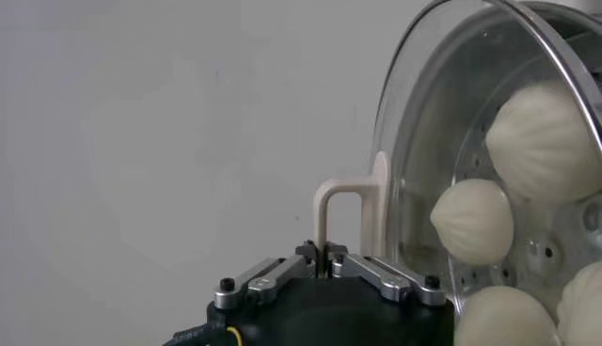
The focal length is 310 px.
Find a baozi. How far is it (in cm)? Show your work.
Pixel: (472, 221)
Edge pixels: (457, 184), (495, 263)
Apparent size = sqrt((495 - 457)^2 + (263 - 184)^2) = 88 px
Actual size ≈ 7.1 cm
Distance = focal length * actual size / apparent size = 310 * 7.1 / 88 = 25.0 cm
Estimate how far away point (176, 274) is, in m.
0.530
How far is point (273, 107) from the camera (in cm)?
49.7
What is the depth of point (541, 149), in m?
0.175
